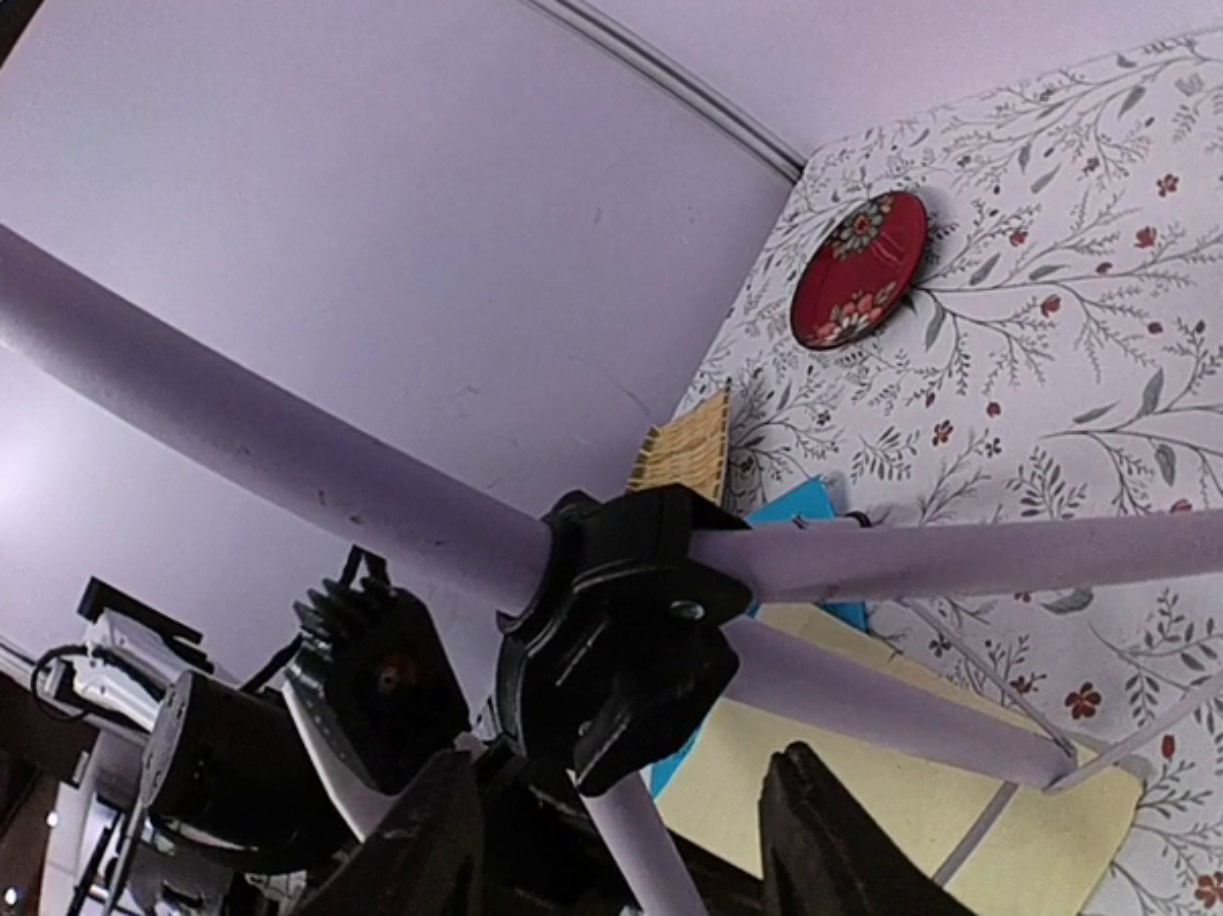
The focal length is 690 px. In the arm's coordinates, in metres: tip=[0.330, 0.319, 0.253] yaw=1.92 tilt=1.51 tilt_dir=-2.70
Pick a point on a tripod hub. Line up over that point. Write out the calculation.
Tripod hub: at (618, 634)
Spot straight below the gripper: (1154, 869)
Offset right in the image: about 0.004 m
Offset up in the image: about 0.025 m
Image right, in the arm's axes = (cos(yaw), sin(yaw)) = (cos(1.92), sin(1.92)) = (-0.342, 0.940)
Image up, in the arm's axes = (-sin(yaw), cos(yaw)) = (-0.940, -0.342)
Move = offset right * image right + offset up * image up = 0.004 * (-0.342, 0.940) + 0.025 * (-0.940, -0.342) = (-0.025, -0.005) m
New position = tip + move = (0.330, 0.319) + (-0.025, -0.005) = (0.305, 0.314) m
Distance to move = sqrt((-0.025)^2 + (-0.005)^2) = 0.025 m
Lined up already (within 0.02 m)? 0.025 >= 0.02, so no
